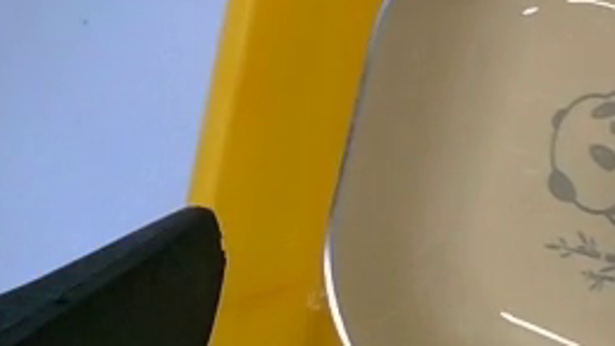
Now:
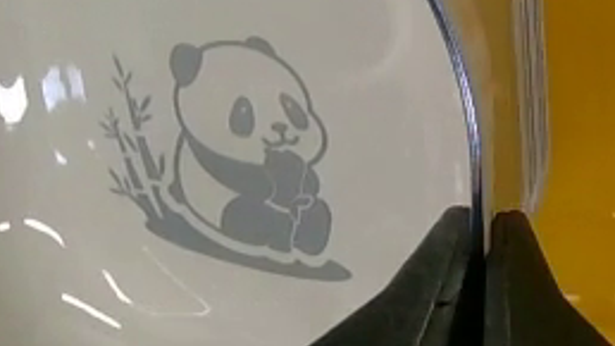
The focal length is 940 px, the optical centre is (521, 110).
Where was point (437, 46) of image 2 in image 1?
out of view
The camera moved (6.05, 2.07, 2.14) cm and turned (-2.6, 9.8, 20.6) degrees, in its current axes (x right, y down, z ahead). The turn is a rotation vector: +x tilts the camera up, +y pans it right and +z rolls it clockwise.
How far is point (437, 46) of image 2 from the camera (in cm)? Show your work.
In image 1: out of view, so can't triangulate
Depth by eye ≈ 16.2 cm
